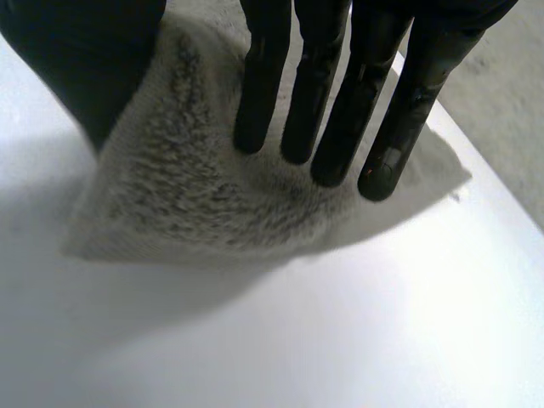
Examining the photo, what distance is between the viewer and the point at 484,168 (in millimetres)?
503

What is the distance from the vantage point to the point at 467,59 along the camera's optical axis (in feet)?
1.68

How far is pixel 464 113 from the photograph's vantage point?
1.743 feet

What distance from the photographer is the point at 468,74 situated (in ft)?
1.70

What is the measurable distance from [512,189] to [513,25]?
0.778 feet

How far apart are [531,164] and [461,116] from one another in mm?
123

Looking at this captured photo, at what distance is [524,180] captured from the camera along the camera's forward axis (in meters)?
0.50

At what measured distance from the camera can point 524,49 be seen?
47.0cm

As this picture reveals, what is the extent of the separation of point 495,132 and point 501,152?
0.03 m

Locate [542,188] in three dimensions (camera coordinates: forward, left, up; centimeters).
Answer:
(49.0, -40.4, 1.9)

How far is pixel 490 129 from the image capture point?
0.51 m

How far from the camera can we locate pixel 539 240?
0.47 m

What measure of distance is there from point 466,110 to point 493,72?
0.06 metres

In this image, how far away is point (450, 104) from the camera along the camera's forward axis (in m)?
0.54

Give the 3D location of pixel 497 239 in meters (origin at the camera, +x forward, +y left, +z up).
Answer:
(0.401, -0.276, -0.046)

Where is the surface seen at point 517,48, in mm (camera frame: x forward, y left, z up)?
(473, -354, 218)
